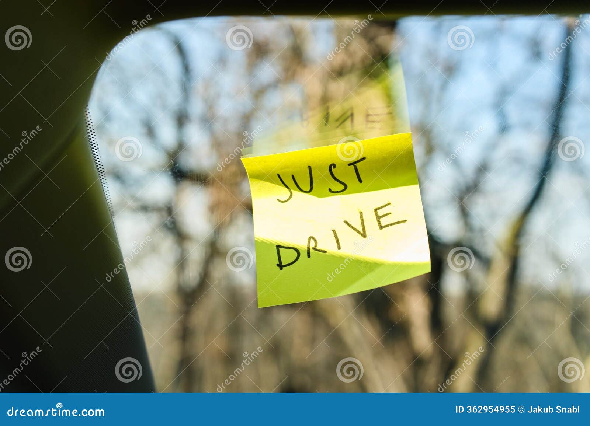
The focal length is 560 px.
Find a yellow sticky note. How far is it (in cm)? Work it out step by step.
Location: (337, 220)
Edges: (256, 250), (419, 188)
Span in the image = √((419 − 256)² + (250 − 188)²) = 174 px
True span ≈ 7.6 cm
Depth = focal length × true span ÷ span in the image = 560 × 7.6 ÷ 174 = 24.5 cm
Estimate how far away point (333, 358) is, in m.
0.250
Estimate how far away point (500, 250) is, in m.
0.250
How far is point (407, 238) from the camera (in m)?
0.243
